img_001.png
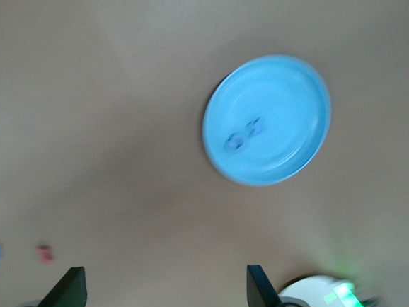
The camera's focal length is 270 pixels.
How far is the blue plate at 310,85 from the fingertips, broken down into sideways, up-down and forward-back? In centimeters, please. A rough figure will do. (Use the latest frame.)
20 cm right, 16 cm up and 26 cm forward.

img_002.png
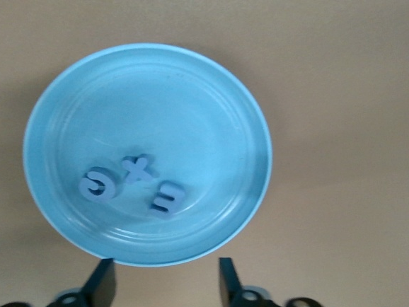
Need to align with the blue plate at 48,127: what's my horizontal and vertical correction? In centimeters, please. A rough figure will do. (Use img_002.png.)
Shift it 9 cm left and 9 cm up.

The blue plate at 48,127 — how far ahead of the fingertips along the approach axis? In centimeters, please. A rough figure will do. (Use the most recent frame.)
I'd say 5 cm.

